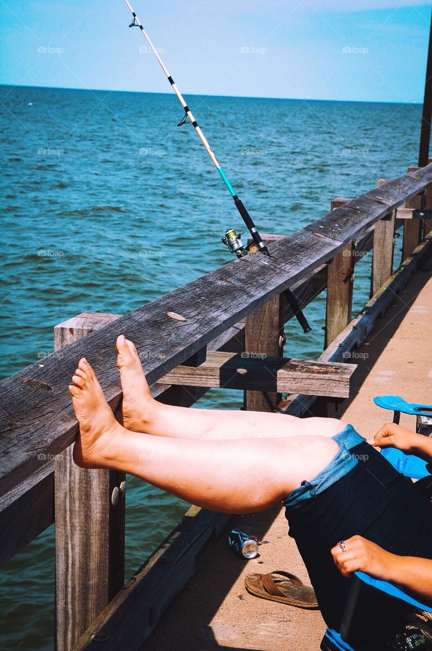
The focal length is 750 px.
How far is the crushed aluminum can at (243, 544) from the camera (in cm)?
271.1
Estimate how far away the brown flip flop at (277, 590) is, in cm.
247.9
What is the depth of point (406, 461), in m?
2.195
